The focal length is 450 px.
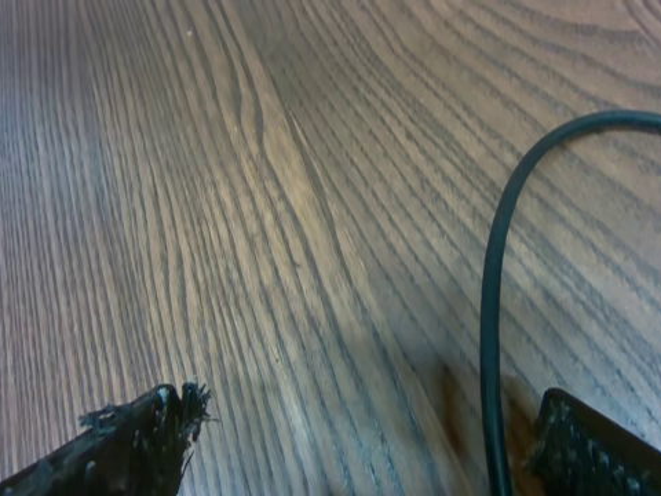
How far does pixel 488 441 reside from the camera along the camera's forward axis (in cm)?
11.3

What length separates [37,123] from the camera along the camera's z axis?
0.665 feet

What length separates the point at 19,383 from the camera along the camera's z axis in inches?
6.20

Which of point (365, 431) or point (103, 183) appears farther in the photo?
point (103, 183)

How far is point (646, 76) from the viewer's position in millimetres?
136

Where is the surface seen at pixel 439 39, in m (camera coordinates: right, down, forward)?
(0.041, -0.078, 0.163)

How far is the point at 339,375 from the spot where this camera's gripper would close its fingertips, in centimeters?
3.5

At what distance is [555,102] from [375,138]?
6.1cm

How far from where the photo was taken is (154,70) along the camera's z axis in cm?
19.5

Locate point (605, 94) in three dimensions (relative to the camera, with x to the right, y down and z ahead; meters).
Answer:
(0.090, -0.050, 0.138)

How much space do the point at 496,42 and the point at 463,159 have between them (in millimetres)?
50

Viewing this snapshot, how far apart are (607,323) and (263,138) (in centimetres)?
12.8

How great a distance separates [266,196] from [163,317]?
0.173 feet

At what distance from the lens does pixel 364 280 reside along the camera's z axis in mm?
138

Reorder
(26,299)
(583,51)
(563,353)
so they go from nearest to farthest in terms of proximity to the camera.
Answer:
(563,353) → (583,51) → (26,299)

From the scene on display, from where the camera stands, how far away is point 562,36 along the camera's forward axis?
0.492ft

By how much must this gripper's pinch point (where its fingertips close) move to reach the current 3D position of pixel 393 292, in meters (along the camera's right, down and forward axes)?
(0.011, -0.021, 0.039)

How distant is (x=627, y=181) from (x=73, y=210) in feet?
0.64

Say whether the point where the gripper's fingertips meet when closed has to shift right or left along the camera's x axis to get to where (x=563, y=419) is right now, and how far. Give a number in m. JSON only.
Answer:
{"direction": "right", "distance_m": 0.035}

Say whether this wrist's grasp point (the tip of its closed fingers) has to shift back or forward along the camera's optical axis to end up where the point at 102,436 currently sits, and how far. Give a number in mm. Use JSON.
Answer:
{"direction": "back", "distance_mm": 23}

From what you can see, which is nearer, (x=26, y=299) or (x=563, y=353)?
(x=563, y=353)

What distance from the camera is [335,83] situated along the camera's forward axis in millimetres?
168

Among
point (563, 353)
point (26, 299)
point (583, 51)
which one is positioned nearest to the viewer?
point (563, 353)

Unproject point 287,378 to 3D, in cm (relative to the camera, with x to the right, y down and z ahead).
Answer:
(-1.2, 3.8, 13.3)

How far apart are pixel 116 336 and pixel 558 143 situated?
0.515 ft

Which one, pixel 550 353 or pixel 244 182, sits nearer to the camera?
pixel 550 353

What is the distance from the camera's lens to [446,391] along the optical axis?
12.0 cm
